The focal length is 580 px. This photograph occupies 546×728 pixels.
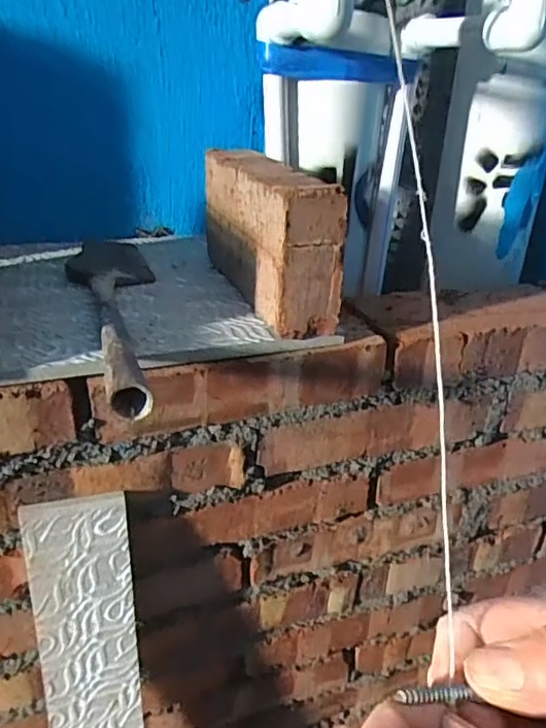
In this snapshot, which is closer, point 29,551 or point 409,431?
point 29,551

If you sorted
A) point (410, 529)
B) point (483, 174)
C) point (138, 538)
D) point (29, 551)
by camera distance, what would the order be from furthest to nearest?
point (483, 174) > point (410, 529) > point (138, 538) > point (29, 551)

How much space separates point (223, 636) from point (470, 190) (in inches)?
19.99

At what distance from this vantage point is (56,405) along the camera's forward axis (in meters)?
0.371

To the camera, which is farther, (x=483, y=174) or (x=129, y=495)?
(x=483, y=174)

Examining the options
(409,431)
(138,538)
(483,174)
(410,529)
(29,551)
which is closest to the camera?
(29,551)

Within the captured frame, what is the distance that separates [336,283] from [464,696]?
269 millimetres

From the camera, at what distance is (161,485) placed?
42.8 cm

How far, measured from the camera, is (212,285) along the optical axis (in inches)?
20.18

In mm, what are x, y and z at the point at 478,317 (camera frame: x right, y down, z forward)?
(178, -41, 506)

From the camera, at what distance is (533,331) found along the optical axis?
0.498 m

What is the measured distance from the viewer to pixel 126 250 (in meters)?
0.581

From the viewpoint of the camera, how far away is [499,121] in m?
0.577

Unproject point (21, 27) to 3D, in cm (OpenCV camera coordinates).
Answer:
(-22.2, -29.7, 51.5)

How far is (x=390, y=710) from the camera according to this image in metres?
0.184

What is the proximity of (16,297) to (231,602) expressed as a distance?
315 mm

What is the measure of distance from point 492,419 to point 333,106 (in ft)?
1.048

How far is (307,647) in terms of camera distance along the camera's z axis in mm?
577

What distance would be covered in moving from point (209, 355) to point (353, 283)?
0.784 feet

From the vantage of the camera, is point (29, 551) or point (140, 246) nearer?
point (29, 551)

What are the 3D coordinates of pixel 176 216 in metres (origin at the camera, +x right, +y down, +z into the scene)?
(-0.106, -0.162, 0.642)

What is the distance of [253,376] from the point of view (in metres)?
0.415

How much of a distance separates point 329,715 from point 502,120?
2.157 feet
